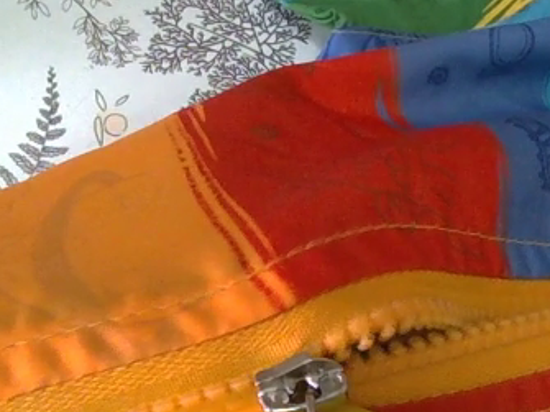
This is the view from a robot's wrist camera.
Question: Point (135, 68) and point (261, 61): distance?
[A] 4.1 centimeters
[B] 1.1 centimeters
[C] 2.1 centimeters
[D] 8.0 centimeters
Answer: A

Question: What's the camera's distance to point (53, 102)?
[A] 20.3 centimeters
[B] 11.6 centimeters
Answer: A

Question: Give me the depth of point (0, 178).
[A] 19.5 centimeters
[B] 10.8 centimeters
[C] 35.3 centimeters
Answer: A

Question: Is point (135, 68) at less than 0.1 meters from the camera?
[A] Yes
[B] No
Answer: B

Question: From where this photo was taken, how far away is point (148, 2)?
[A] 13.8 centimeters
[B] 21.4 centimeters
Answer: B

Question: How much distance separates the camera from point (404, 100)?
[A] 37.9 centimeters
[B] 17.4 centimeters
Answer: B

